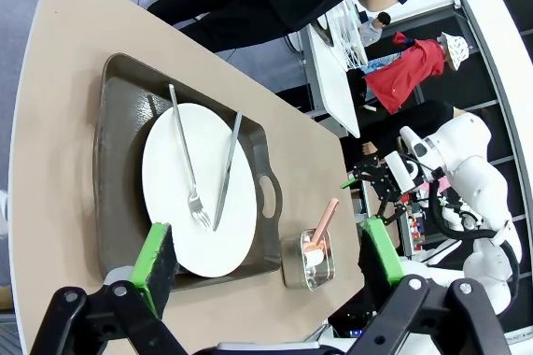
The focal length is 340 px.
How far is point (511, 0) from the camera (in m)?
3.506
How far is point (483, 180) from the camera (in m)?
0.564
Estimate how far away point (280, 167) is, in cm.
77.2
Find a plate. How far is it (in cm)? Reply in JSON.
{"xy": [166, 188], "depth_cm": 42.3}
